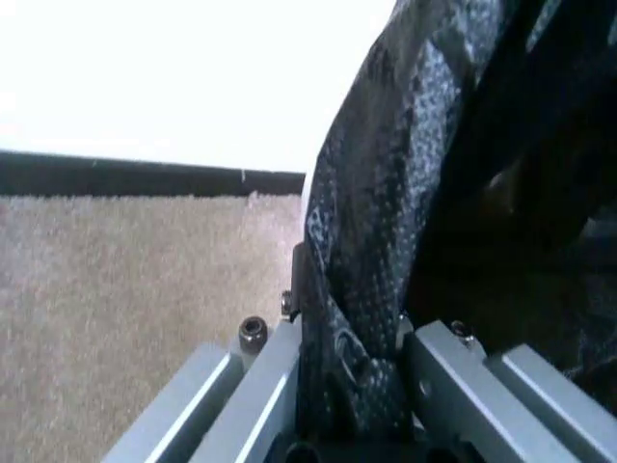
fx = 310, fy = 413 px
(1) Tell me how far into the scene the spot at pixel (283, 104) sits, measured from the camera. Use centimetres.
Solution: In this image, the depth of the spot at pixel (283, 104) is roughly 49.1 cm.
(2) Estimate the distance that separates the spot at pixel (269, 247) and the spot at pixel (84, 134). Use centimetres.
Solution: distance from the spot at pixel (269, 247) to the spot at pixel (84, 134) is roughly 32.9 cm
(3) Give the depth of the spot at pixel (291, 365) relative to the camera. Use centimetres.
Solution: From the lens, the spot at pixel (291, 365) is about 8.0 cm away.
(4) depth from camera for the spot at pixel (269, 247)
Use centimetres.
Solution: From the viewpoint of this photo, the spot at pixel (269, 247) is 61.2 cm away.
